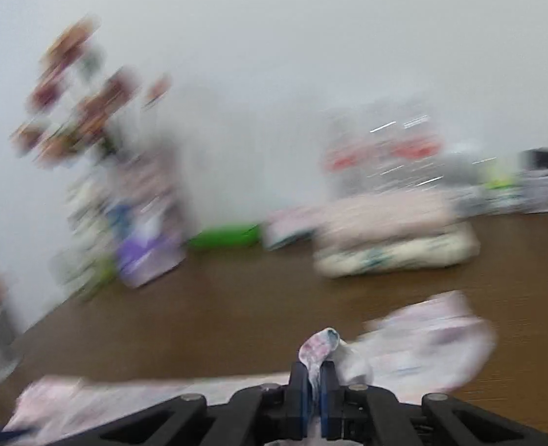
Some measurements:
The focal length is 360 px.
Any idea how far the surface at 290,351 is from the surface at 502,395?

about 203mm

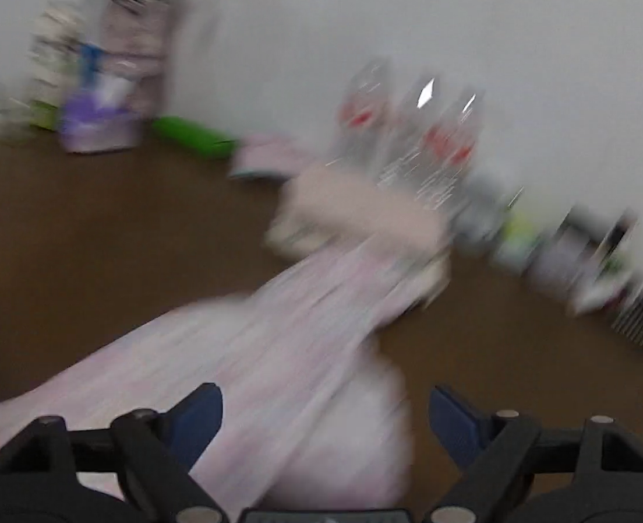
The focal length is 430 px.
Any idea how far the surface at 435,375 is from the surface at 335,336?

about 102mm

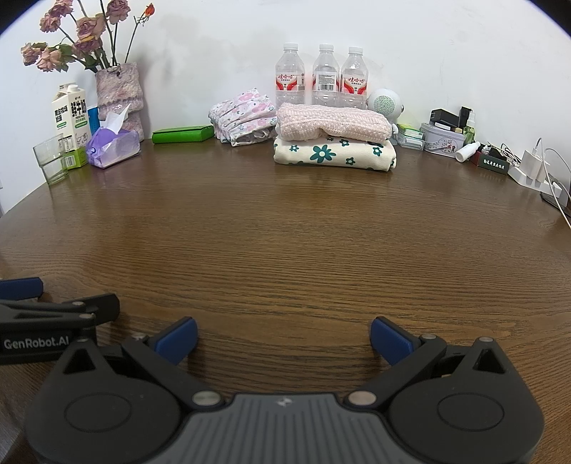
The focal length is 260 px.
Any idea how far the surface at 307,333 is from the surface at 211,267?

about 94mm

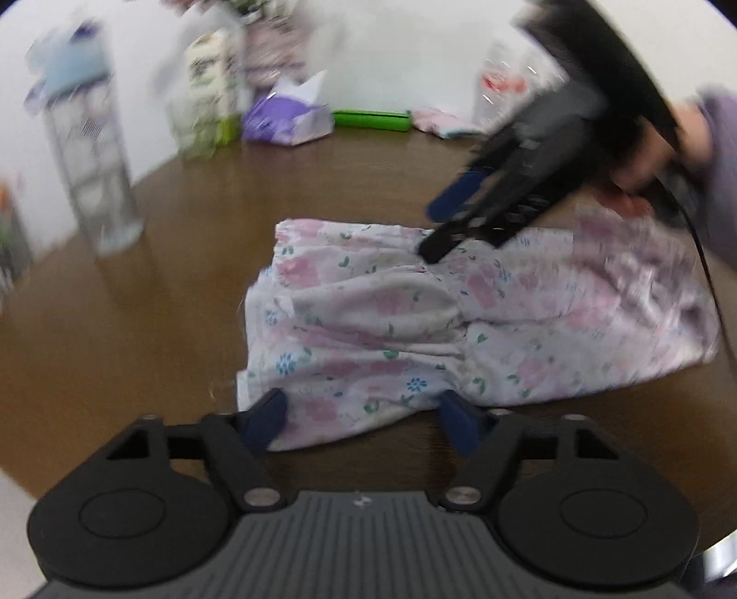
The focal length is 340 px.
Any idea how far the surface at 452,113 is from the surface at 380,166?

about 388mm

